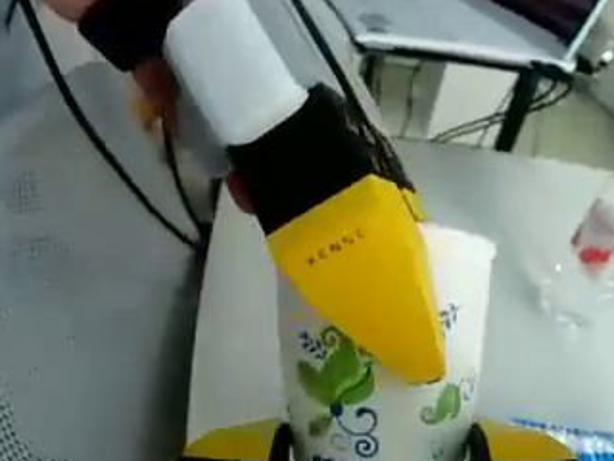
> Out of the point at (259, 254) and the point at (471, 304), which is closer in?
I'd say the point at (471, 304).
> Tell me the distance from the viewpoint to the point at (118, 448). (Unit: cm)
18.9 cm or so.
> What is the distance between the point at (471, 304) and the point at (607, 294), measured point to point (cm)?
I'd say 22.7 cm.
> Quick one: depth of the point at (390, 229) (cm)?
Roughly 7.9 cm from the viewpoint.
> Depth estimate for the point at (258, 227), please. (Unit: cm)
Approximately 33.7 cm.
